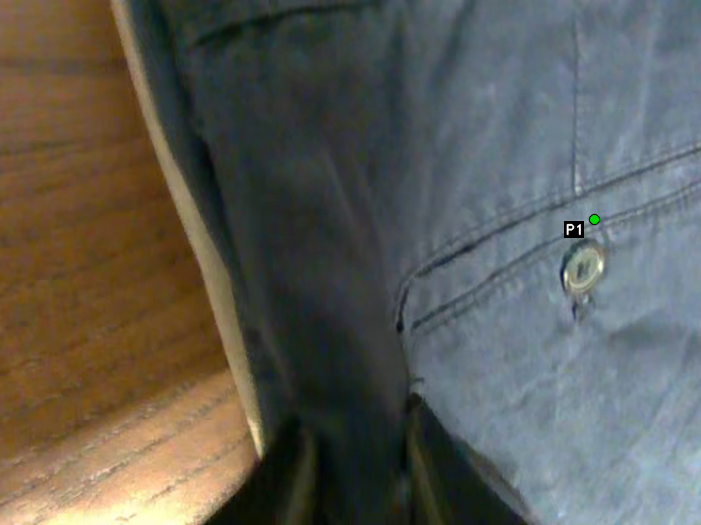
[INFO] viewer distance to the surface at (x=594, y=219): 0.14m
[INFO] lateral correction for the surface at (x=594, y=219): Right
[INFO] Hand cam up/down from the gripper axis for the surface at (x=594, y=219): Up
